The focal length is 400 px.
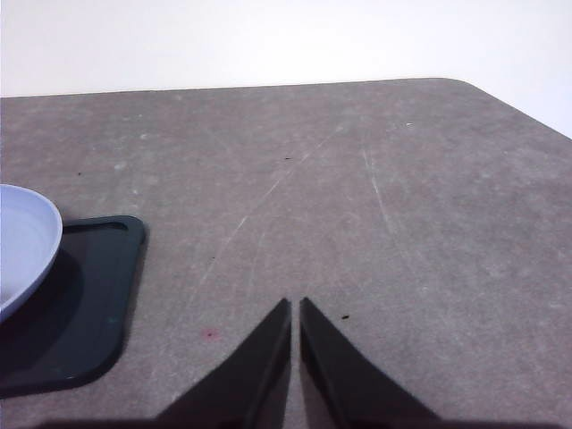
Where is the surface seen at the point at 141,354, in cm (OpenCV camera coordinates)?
(-9.1, 8.5, 24.3)

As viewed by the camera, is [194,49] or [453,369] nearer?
[453,369]

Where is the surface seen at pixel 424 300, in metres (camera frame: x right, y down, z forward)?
(0.092, 0.061, 0.283)

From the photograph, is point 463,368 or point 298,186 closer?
point 463,368

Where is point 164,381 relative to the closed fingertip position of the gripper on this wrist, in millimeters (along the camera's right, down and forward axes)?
(-74, 65, 105)

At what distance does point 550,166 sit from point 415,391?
0.35 metres

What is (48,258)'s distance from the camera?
267mm

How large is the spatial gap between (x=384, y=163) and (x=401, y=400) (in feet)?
1.34

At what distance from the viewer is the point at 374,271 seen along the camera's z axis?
1.008 ft

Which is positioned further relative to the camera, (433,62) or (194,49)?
(433,62)

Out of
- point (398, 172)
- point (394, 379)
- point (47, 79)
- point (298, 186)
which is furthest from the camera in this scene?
point (47, 79)

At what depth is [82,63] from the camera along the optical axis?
2.047 feet

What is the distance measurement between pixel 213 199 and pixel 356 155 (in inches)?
7.14

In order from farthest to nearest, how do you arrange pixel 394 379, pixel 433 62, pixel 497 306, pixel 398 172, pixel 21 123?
pixel 433 62
pixel 21 123
pixel 398 172
pixel 497 306
pixel 394 379

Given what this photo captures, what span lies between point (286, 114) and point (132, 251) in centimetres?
33.7

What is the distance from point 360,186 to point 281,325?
0.33 m

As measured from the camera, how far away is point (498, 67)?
72.7 cm

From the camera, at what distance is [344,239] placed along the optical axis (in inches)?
13.40

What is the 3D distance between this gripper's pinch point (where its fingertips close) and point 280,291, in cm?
16.7

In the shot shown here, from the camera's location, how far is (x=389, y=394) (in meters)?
0.07

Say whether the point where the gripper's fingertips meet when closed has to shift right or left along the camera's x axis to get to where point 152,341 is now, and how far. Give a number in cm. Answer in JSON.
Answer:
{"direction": "left", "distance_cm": 8.8}

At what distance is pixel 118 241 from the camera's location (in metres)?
0.33

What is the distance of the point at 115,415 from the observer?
211 mm

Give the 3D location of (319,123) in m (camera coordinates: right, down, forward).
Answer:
(0.036, -0.124, 0.556)

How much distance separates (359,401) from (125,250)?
284mm

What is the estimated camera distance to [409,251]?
0.33 metres

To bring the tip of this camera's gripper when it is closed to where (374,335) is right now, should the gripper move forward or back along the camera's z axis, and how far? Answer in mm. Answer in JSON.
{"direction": "forward", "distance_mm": 133}
